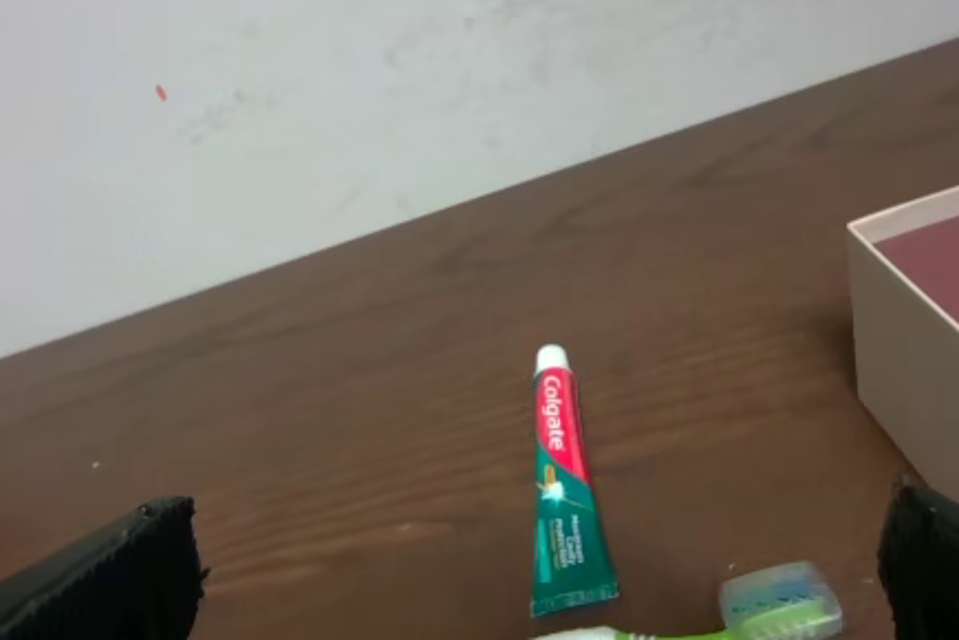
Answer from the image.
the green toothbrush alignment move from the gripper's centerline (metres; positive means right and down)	[0.085, 0.132]
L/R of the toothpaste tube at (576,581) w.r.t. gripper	right
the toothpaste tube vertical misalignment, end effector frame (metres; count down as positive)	0.154
